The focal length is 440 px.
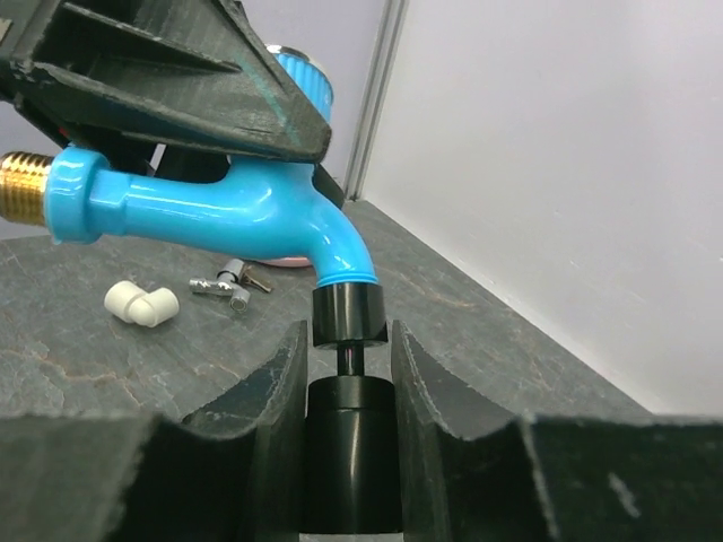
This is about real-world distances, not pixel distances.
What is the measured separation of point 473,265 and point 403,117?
0.306 meters

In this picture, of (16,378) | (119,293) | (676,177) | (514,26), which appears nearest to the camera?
(16,378)

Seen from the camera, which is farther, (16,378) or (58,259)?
(58,259)

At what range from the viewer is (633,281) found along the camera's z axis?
56.4cm

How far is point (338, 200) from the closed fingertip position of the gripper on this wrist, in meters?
0.050

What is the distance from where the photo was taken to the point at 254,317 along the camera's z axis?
52.7 centimetres

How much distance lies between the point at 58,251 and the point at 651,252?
0.740 m

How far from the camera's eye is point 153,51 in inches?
5.03

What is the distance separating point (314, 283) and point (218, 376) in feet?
0.678

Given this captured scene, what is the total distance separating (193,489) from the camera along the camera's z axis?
1.74 inches

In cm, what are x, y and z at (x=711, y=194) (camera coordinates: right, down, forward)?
(39.3, -8.7, 48.9)

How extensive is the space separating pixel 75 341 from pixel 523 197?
1.982ft

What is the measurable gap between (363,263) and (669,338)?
567 millimetres

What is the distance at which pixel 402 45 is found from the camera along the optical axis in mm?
789

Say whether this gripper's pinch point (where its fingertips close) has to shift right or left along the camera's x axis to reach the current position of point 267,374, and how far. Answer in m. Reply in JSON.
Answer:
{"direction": "left", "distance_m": 0.019}

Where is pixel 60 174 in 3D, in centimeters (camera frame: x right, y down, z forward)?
(-7.9, -2.6, 11.5)

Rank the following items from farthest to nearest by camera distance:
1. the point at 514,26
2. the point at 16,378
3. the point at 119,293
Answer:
the point at 514,26, the point at 119,293, the point at 16,378

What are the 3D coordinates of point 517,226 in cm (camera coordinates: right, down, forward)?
(24.3, -7.0, 67.6)

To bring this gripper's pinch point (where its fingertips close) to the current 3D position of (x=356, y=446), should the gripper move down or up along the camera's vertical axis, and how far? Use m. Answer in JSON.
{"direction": "down", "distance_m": 0.022}

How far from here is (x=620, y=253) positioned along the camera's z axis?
57.1cm

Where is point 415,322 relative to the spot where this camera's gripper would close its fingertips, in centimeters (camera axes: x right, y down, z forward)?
(7.6, 4.6, 44.1)

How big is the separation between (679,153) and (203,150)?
0.570m

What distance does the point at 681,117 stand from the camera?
1.635 ft

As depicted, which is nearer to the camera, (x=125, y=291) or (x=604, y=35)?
(x=125, y=291)

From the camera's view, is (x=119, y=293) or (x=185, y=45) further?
(x=119, y=293)

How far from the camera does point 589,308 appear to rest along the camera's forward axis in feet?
2.009

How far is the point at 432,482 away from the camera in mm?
63
